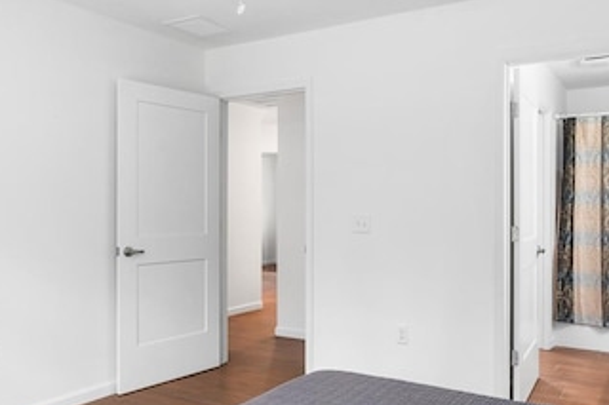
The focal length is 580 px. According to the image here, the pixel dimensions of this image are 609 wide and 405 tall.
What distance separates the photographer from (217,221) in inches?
174

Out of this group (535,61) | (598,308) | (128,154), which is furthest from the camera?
(598,308)

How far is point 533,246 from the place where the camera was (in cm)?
393

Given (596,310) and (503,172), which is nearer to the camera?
(503,172)

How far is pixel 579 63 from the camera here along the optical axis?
4.36 meters

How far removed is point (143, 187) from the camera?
12.9 ft

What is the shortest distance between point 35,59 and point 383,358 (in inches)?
107

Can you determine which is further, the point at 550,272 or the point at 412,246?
the point at 550,272

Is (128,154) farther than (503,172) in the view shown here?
Yes

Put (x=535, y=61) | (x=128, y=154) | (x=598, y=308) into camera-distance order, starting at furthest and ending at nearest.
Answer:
(x=598, y=308) > (x=128, y=154) > (x=535, y=61)

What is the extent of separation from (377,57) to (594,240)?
2663mm

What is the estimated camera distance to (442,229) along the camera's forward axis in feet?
11.1

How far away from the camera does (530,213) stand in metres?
3.77

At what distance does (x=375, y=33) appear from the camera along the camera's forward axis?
3.68m

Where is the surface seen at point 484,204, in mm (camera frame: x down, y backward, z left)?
(13, -3243, -1042)

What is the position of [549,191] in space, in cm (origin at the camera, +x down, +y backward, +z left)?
(-10, -477, -210)

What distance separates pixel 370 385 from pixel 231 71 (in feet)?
9.72

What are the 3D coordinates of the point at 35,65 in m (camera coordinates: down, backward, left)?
(-0.77, -3.44, 1.51)

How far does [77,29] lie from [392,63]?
193 cm

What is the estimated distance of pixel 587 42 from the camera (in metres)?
2.95

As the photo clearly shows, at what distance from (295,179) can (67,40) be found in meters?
2.53

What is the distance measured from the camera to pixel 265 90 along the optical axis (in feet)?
13.8

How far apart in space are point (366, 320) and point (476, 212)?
1011mm
